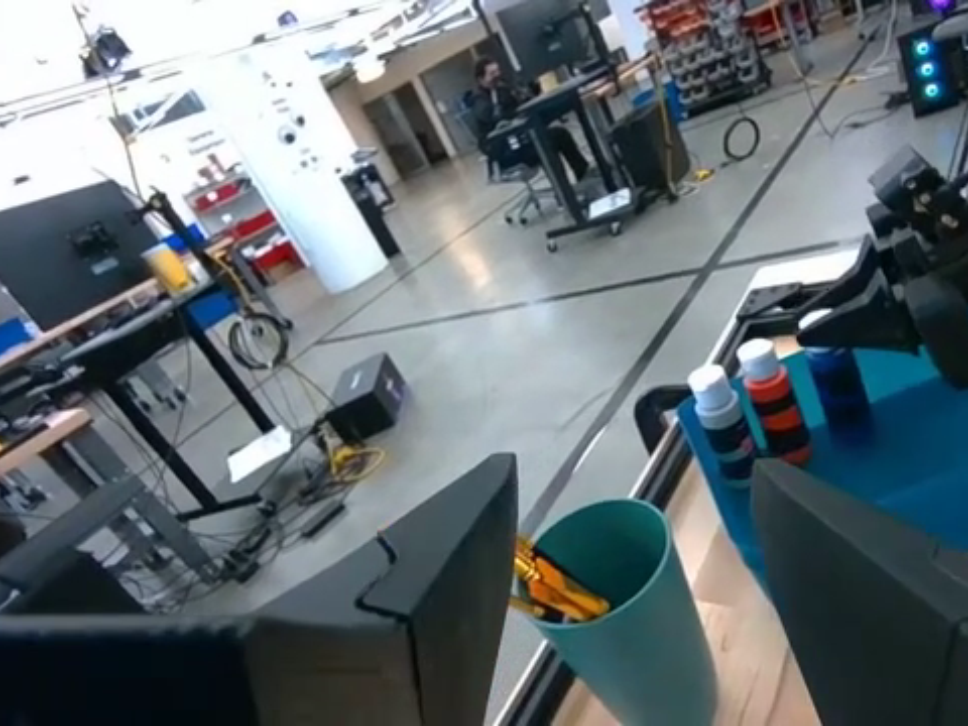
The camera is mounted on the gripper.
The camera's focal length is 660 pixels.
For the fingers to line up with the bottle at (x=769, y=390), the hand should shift 13.0 centimeters right.
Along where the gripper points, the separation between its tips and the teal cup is 14.7 centimeters.
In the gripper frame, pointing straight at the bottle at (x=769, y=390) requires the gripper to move down.
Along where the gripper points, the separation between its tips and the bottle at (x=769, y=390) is 35.0 centimeters.
